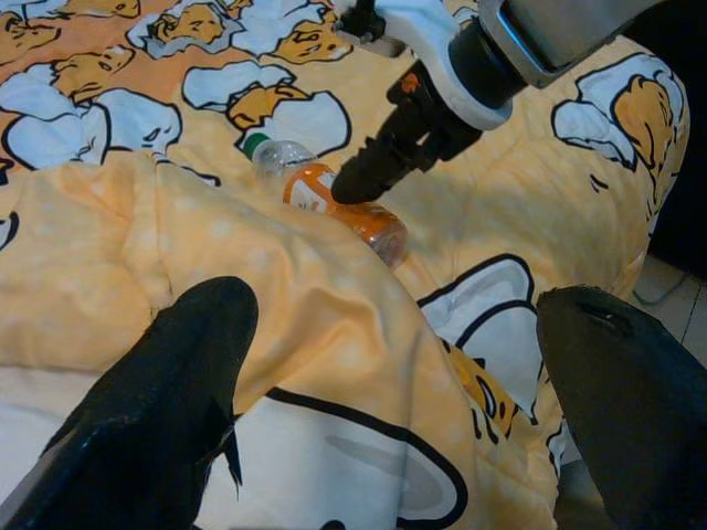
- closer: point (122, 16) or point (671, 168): point (671, 168)
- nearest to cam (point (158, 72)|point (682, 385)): point (682, 385)
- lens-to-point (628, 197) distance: 0.465 m
